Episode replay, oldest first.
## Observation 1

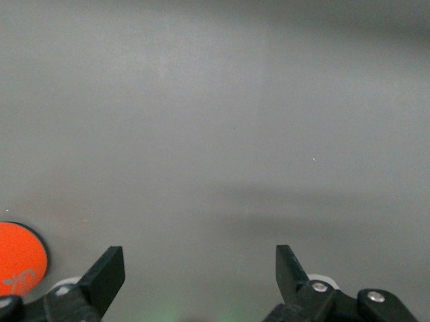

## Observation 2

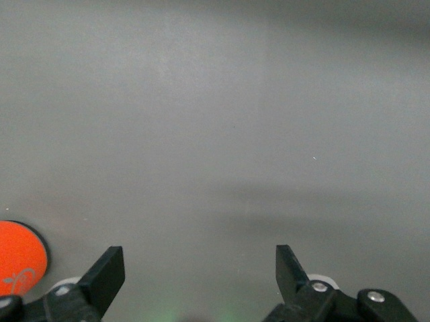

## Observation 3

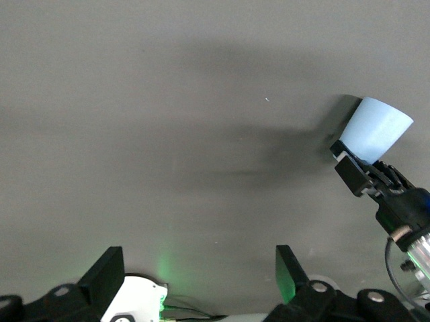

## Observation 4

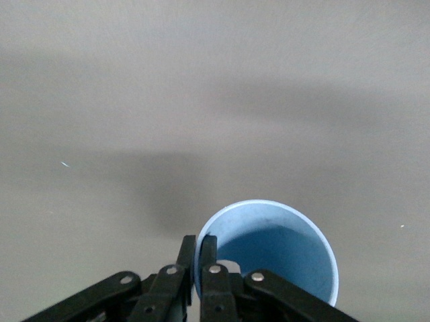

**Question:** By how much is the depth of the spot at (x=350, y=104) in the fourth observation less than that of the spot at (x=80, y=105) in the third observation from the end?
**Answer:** 30.1 cm

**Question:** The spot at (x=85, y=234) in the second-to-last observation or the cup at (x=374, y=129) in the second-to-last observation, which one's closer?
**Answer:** the cup at (x=374, y=129) in the second-to-last observation

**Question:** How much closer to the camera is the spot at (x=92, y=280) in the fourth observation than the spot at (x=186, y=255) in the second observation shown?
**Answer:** 25.1 cm

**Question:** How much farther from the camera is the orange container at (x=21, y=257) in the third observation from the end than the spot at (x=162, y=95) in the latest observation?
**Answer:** 28.5 cm

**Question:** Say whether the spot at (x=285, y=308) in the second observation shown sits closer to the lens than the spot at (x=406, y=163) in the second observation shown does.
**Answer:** yes

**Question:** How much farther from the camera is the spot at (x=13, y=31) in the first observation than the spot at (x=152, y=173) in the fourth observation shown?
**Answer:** 23.9 cm

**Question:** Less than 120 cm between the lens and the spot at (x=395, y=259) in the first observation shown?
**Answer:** yes

